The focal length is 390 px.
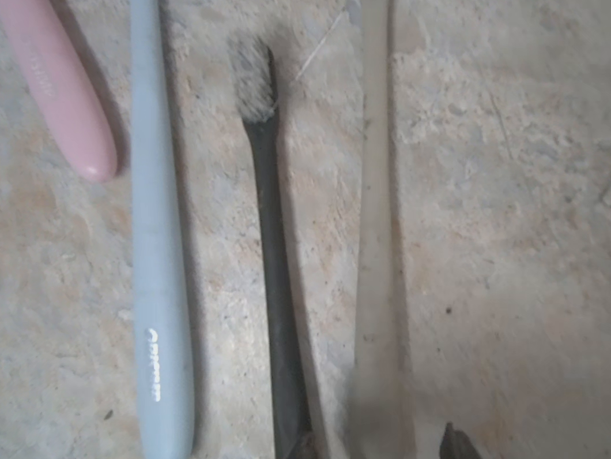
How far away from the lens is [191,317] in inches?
4.96

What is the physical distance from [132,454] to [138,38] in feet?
0.383

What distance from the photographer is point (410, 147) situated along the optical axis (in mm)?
105

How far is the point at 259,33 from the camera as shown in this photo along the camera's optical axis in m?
0.118

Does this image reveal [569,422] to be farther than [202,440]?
No

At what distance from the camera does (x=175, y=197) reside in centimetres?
12.6

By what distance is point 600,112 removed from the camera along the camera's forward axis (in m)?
0.090

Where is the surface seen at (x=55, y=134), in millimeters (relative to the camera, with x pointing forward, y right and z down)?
(129, -70, -26)

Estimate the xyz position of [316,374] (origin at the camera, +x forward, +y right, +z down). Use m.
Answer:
(0.114, 0.004, 0.039)

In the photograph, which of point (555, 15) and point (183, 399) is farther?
point (183, 399)

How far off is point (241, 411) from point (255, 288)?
0.112 ft

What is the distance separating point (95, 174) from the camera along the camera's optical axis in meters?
0.128

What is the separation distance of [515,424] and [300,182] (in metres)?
0.088

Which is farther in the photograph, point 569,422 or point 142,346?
point 142,346

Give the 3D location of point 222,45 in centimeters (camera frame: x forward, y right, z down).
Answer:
(12.1, -2.3, -5.0)

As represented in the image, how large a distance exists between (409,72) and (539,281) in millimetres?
65

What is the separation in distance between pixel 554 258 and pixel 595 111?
38 millimetres

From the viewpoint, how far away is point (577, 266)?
3.65 inches

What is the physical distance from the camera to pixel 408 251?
10.6 centimetres

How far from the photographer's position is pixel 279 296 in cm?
11.3

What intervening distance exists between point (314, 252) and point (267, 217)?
0.016 meters
